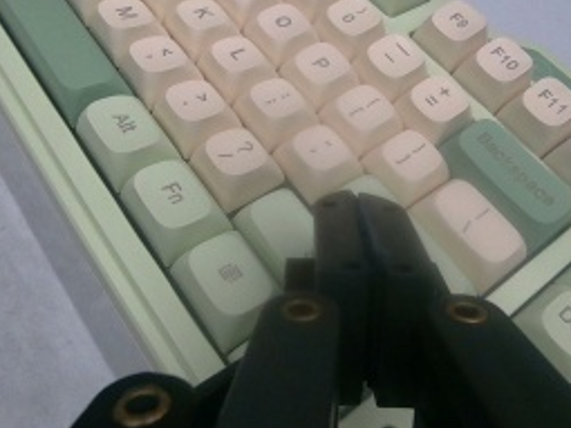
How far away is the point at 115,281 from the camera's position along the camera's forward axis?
0.109 m

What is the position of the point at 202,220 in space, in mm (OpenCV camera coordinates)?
(-18, 2, 109)

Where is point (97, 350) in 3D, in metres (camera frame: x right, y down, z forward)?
(-0.045, 0.033, 0.119)

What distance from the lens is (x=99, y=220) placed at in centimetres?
11.5

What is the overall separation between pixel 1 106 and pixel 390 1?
11.9cm

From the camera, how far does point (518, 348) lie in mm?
61

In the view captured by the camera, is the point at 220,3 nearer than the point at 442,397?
No

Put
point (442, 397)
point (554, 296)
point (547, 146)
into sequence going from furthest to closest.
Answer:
point (547, 146)
point (554, 296)
point (442, 397)

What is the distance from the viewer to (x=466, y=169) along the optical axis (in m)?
0.124

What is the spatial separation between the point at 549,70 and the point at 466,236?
0.263ft

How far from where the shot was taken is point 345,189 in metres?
0.120

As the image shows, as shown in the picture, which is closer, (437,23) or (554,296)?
(554,296)

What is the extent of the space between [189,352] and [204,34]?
88 mm

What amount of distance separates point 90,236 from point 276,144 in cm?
5.0

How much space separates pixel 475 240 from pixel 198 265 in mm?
64

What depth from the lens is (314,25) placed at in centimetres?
14.9

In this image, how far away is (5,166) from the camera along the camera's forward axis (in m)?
0.142

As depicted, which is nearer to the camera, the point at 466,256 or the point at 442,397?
the point at 442,397

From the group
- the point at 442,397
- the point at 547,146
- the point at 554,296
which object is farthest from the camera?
the point at 547,146

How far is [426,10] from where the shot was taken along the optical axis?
16.2 centimetres

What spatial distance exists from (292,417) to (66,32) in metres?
0.124

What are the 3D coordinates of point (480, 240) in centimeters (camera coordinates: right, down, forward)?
(4.7, 0.6, 11.3)

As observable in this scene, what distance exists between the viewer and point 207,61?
0.447ft
